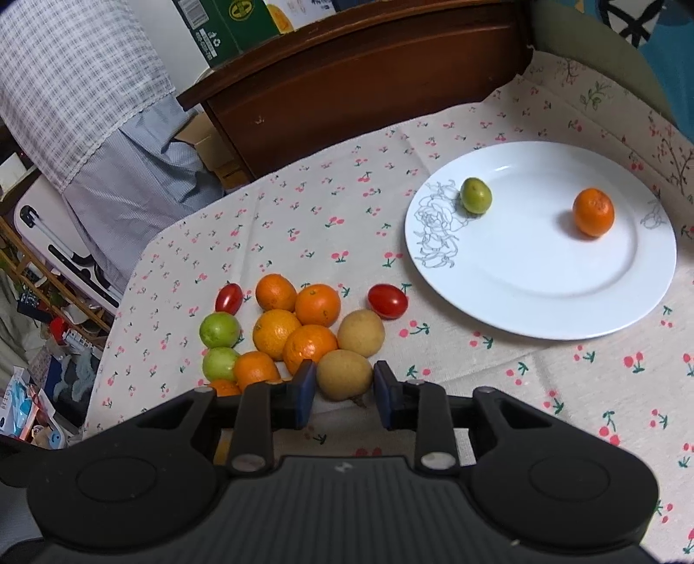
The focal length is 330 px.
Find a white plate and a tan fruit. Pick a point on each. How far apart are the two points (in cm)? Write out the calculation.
White plate: at (541, 304), depth ≈ 15.3 cm
Tan fruit: at (345, 374), depth ≈ 14.1 cm
Offset in the image plane ≈ 11.1 cm
Depth offset = 15.3 − 14.1 = 1.2 cm
Total distance = √(offset in the image plane² + depth offset²) = √(11.1² + 1.2²) = 11.2 cm
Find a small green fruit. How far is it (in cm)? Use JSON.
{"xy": [475, 195], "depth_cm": 20.8}
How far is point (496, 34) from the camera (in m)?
0.262
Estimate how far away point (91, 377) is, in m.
0.619
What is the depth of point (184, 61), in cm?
62.7
